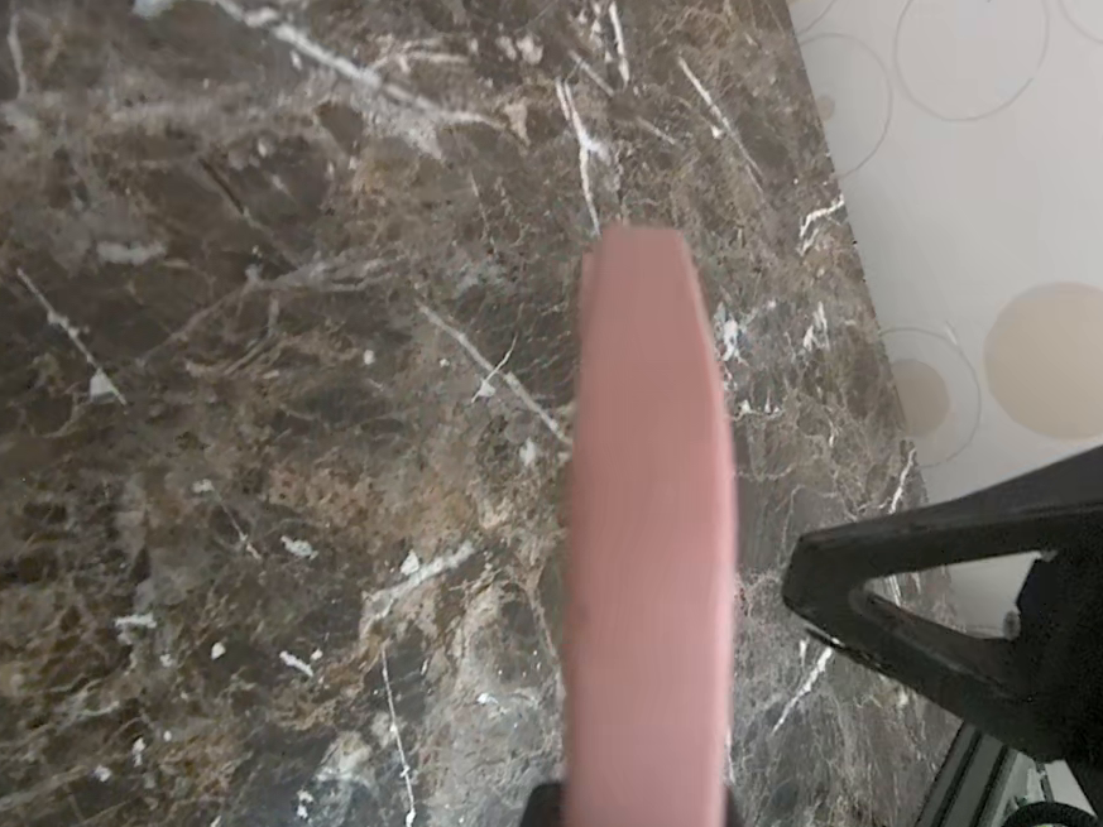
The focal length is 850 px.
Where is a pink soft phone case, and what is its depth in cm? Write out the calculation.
Pixel: (679, 679)
Edge pixels: (565, 656), (732, 660)
Size in the image = sqrt((732 - 565)^2 + (660 - 656)^2) = 167 px
Actual size ≈ 1.1 cm
Depth = focal length * actual size / size in the image = 850 * 1.1 / 167 = 5.6 cm
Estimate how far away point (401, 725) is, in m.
0.232
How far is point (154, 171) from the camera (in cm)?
21.5
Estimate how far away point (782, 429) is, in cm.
44.3
